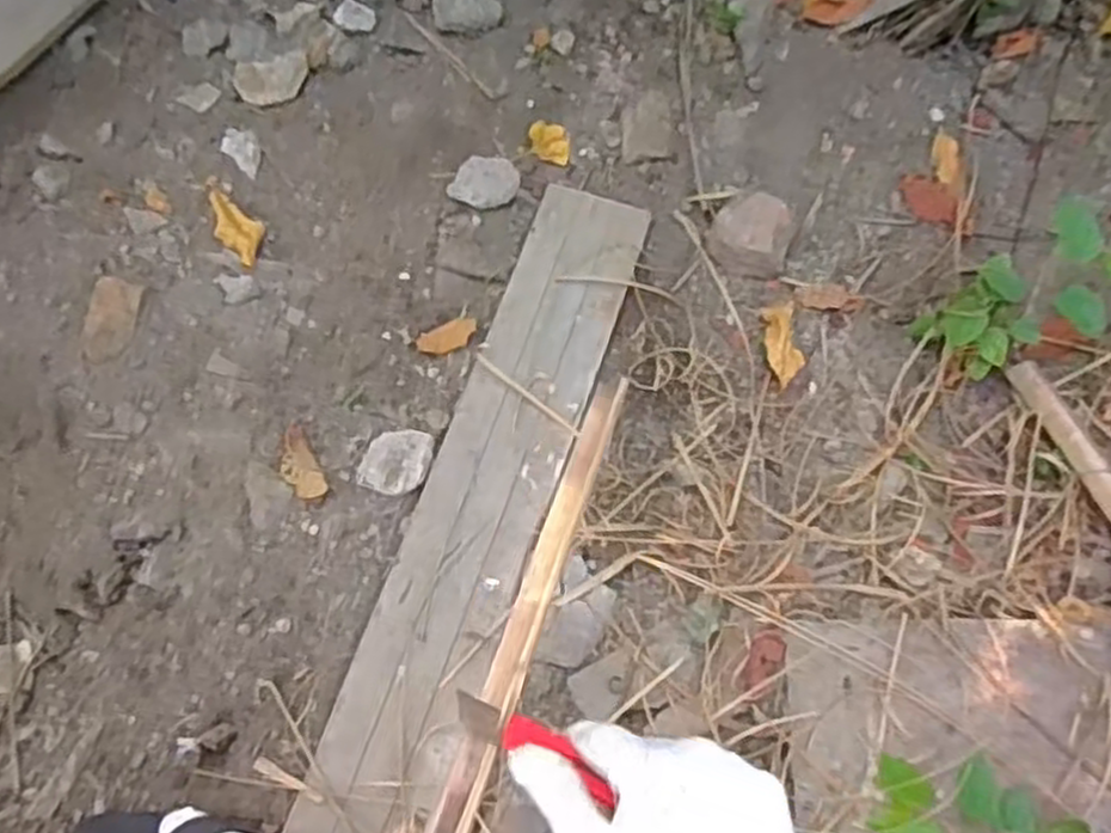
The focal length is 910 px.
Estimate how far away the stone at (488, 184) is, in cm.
90.5
